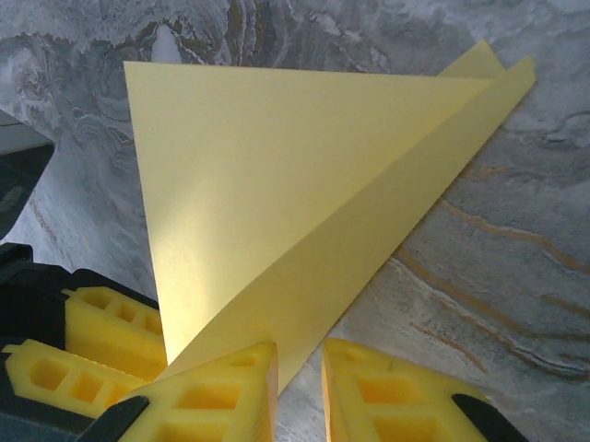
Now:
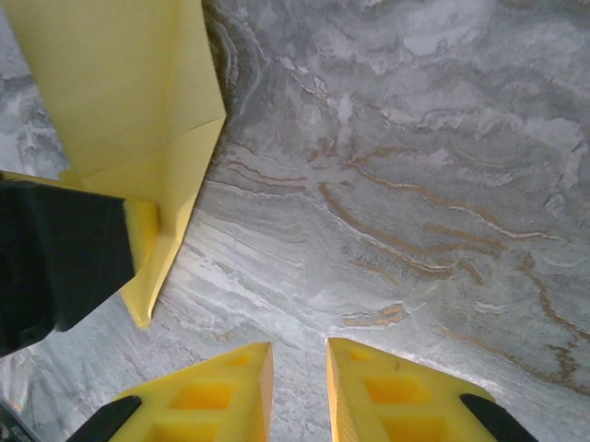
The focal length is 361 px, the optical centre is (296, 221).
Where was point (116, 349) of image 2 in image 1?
hidden
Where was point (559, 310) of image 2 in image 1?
out of view
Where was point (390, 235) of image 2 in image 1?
[480, 300]
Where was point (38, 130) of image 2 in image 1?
[31, 102]
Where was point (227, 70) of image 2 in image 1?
[241, 34]
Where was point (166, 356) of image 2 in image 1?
hidden
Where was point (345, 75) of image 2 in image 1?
[421, 46]
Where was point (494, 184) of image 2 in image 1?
out of view
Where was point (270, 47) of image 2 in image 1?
[303, 0]
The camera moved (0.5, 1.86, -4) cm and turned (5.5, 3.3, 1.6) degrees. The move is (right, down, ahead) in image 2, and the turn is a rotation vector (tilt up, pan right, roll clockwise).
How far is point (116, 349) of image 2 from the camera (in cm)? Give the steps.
Same point in image 1: hidden, so can't triangulate
Estimated depth ~ 23.6 cm
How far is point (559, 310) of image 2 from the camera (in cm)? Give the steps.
Same point in image 1: out of view, so can't triangulate
Estimated depth ~ 9.1 cm
